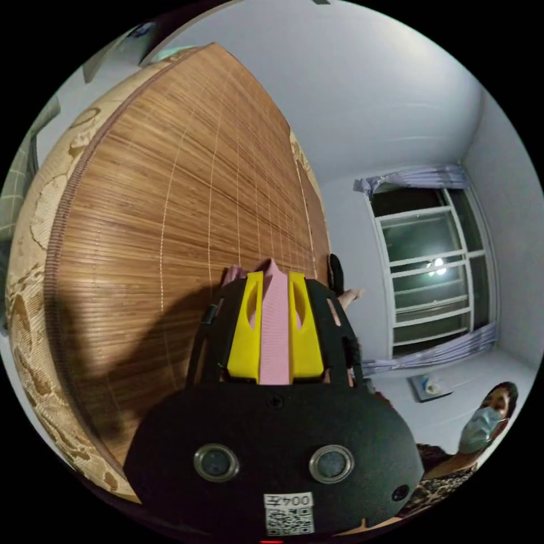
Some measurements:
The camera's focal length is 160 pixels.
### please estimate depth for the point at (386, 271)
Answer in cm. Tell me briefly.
The range from the camera to the point at (386, 271) is 188.0 cm.

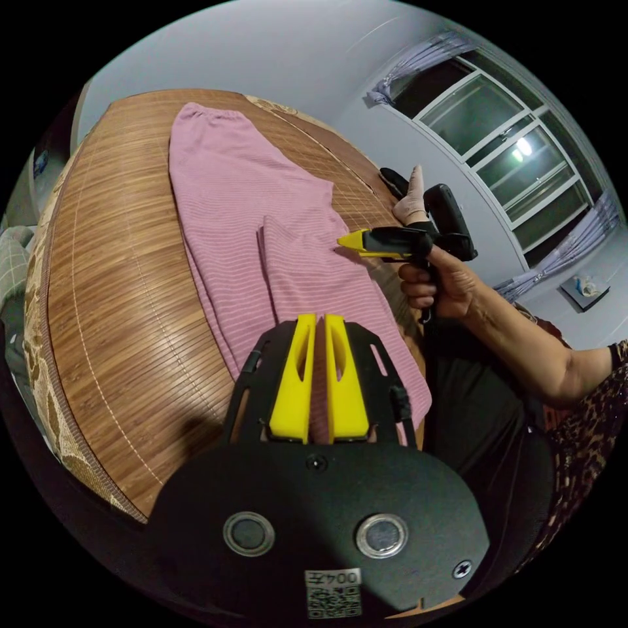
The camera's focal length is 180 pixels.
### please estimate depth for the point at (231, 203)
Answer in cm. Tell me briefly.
The range from the camera to the point at (231, 203) is 18.3 cm.

